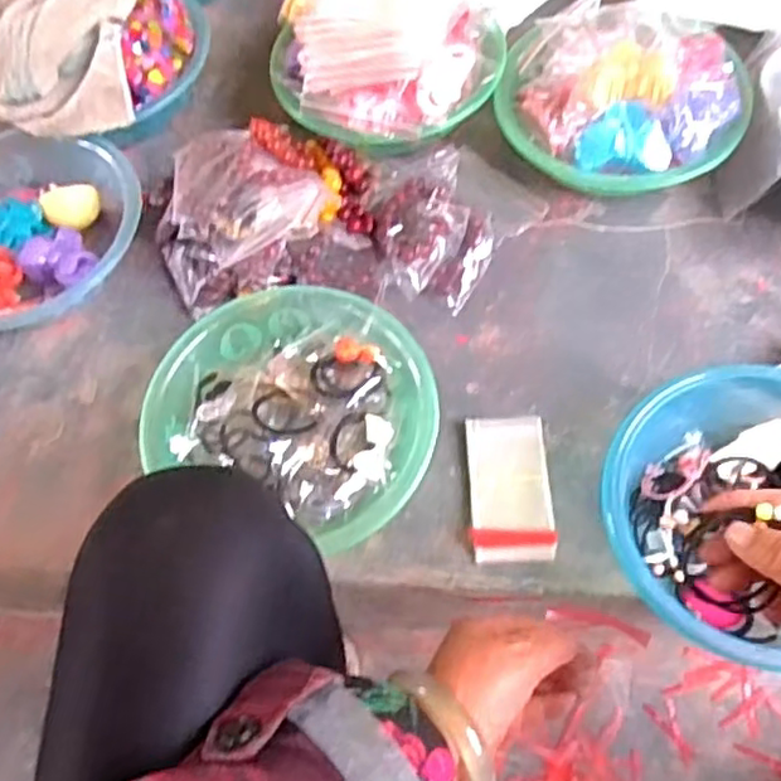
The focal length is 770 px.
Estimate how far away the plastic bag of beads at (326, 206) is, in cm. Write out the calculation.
Edges: (156, 232), (493, 228)
Actual size ≈ 32.1 cm
Size in the image = √((493 - 156)² + (232 - 228)²) = 337 px
Distance = focal length · actual size / size in the image = 770 · 32.1 / 337 = 73.3 cm
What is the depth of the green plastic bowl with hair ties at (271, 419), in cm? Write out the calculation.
Edges: (170, 346), (430, 466)
Actual size ≈ 24.5 cm
Size in the image = √((430 - 170)² + (466 - 346)²) = 286 px
Distance = focal length · actual size / size in the image = 770 · 24.5 / 286 = 66.0 cm
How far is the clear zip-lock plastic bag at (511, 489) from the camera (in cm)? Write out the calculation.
Edges: (506, 418), (515, 562)
Actual size ≈ 12.2 cm
Size in the image = √((515 - 506)² + (562 - 418)²) = 144 px
Distance = focal length · actual size / size in the image = 770 · 12.2 / 144 = 65.2 cm
